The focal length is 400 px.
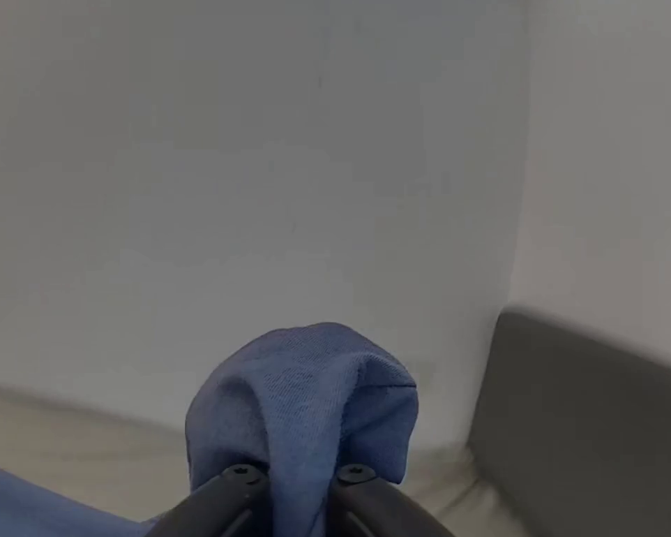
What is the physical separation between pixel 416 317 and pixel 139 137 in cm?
91.8

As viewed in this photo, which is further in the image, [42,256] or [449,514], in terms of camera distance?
[42,256]

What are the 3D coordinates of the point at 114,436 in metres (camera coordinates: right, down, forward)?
(-0.598, 0.455, 0.900)

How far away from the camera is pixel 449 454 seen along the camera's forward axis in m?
1.14

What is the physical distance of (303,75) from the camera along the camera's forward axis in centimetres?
100.4

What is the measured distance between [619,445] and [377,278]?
728 mm

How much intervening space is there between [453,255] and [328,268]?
1.195 feet

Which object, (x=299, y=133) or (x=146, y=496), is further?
(x=299, y=133)

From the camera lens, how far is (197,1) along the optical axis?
3.060ft

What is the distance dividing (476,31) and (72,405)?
1.71 meters

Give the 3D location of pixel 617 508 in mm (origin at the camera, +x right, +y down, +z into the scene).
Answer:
(544, 440, 534)

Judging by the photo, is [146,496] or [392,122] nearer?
[146,496]

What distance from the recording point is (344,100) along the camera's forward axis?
1028mm

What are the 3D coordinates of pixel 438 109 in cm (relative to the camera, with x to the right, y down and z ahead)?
(30.3, -46.0, 107.4)

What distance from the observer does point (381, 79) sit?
1041 mm

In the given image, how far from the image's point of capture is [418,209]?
108.7cm

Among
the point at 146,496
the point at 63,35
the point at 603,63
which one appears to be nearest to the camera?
the point at 146,496

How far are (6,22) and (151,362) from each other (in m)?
1.22

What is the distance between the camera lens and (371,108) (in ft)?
3.42

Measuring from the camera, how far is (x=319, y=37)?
1.00 metres

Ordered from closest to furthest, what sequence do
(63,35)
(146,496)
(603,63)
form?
(146,496)
(603,63)
(63,35)

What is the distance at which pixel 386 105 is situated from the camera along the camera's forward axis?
3.441 ft

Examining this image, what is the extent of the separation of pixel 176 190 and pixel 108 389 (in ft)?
1.98
